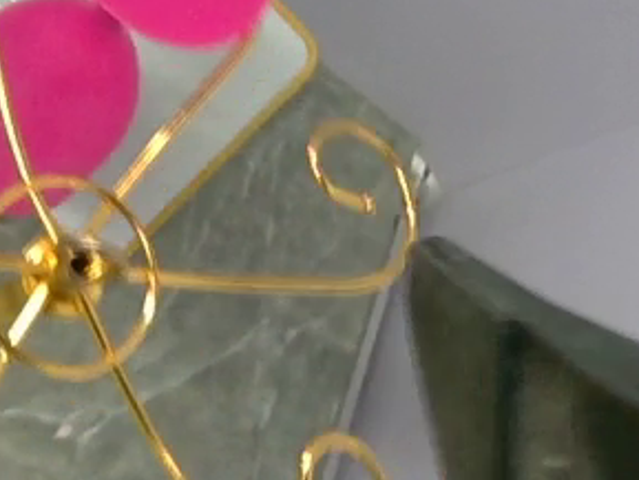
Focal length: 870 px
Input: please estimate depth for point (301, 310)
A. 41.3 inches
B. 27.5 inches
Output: B. 27.5 inches
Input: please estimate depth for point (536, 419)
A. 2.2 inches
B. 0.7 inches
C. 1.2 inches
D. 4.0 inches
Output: D. 4.0 inches
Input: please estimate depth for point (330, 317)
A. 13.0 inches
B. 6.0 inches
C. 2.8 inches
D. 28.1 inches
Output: D. 28.1 inches
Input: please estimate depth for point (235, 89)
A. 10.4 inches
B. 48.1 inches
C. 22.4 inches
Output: C. 22.4 inches
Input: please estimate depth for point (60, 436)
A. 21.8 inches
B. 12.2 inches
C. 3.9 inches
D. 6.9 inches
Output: A. 21.8 inches
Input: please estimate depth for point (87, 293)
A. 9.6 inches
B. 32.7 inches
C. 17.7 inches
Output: A. 9.6 inches
